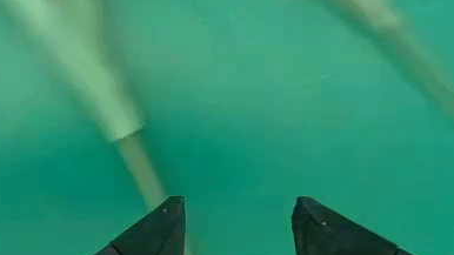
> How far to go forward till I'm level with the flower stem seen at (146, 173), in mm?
~66mm
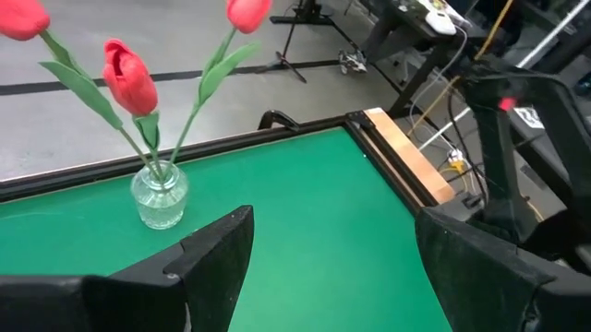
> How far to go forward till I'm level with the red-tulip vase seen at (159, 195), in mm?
~255mm
